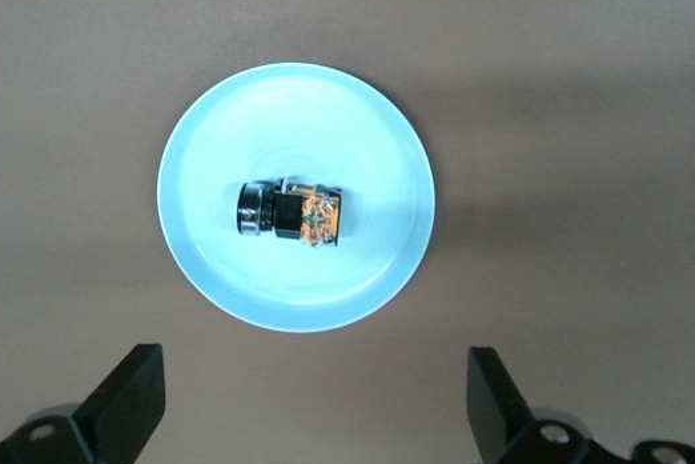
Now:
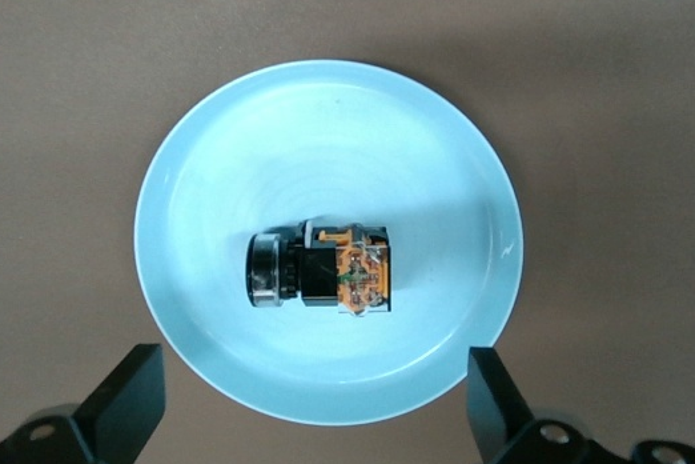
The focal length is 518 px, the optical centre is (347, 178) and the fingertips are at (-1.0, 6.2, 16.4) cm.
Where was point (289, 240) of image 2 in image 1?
[270, 189]
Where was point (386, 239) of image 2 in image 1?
[339, 195]
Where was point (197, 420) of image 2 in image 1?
[189, 324]
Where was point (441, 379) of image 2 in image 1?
[369, 302]
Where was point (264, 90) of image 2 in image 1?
[265, 80]
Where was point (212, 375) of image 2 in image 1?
[205, 285]
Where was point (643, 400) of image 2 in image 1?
[516, 330]
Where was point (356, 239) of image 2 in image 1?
[318, 192]
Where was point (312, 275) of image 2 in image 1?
[284, 213]
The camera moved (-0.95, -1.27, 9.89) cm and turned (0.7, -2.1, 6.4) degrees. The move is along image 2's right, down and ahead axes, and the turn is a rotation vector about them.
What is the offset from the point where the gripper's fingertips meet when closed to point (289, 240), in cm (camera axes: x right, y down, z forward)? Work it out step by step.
Same point in image 1: (270, 189)
Lens distortion: small
Corrected for the turn = (270, 189) rotated by (-0.7, 2.1, -6.4) degrees = (291, 203)
Disparity in y = 203 - 240 = -37 px
Pixels from centre = 203 - 178 = 25 px
Depth = (focal length × move down - pixels from centre × move ahead) / disparity = (518 × (-1.27) - 25 × 9.89) / (-37) = (-657.86 - 247.25) / (-37) = -905.11 / (-37) = 24.5 cm
Right of the camera = (x - centre x) × depth / focal length = (289 - 347) × 24.5 / 518 = -2.7 cm
Down from the camera = (y - centre y) × depth / focal length = (240 - 178) × 24.5 / 518 = 2.9 cm
Offset = (right, down, depth) - fingertips = (-2.7, 2.9, 24.5) - (-1.0, 6.2, 16.4) = (-1.7, -3.3, 8.1) cm
Between the fingers? no
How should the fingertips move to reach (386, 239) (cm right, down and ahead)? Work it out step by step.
Same point in image 1: (339, 195)
Lens distortion: small
Corrected for the turn = (339, 195) rotated by (-0.7, 2.1, -6.4) degrees = (360, 201)
Disparity in y = 201 - 239 = -38 px
Pixels from centre = 201 - 178 = 23 px
Depth = (focal length × move down - pixels from centre × move ahead) / disparity = (518 × (-1.27) - 23 × 9.89) / (-38) = (-657.86 - 227.47) / (-38) = -885.33 / (-38) = 23.3 cm
Right of the camera = (x - centre x) × depth / focal length = (386 - 347) × 23.3 / 518 = 1.8 cm
Down from the camera = (y - centre y) × depth / focal length = (239 - 178) × 23.3 / 518 = 2.7 cm
Offset = (right, down, depth) - fingertips = (1.8, 2.7, 23.3) - (-1.0, 6.2, 16.4) = (2.8, -3.5, 6.9) cm
Between the fingers? no
